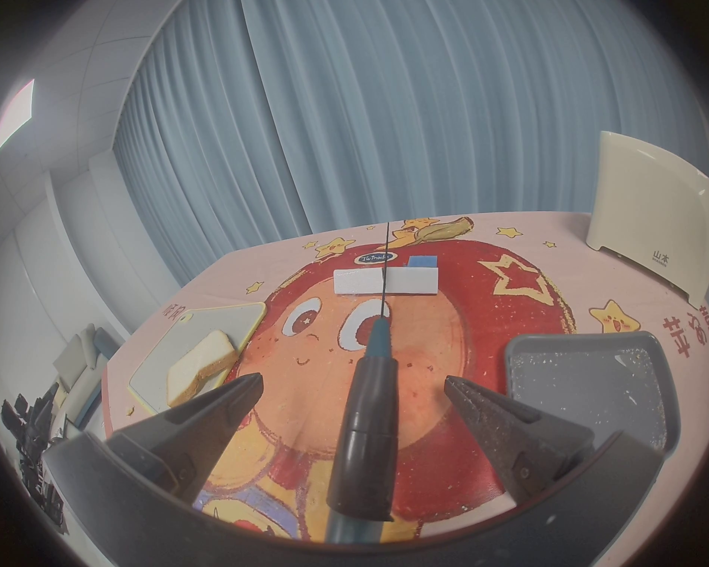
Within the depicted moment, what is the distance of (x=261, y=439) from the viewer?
10.8 centimetres

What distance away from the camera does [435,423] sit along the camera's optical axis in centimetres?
9.5

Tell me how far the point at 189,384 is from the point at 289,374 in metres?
0.109

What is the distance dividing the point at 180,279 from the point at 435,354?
11.731 ft

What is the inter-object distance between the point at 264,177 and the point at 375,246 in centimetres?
97.2

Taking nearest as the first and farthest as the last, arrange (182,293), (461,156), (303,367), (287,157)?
(303,367)
(182,293)
(461,156)
(287,157)

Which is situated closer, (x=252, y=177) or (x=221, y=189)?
(x=252, y=177)

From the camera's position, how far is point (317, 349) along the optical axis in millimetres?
170

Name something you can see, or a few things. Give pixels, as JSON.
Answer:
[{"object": "black-handled knife", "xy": [366, 437]}]

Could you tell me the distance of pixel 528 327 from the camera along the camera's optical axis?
4.73 inches

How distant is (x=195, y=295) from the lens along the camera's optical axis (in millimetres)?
396

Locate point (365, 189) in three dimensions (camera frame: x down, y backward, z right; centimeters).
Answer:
(-45.0, -86.6, 5.2)

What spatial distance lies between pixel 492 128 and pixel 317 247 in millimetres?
794

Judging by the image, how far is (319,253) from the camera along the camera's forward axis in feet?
1.172

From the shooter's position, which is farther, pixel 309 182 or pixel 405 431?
pixel 309 182

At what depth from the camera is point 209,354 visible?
0.564ft

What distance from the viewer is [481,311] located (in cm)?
15.0

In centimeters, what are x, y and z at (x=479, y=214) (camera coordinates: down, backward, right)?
(-13.2, -31.9, 23.9)
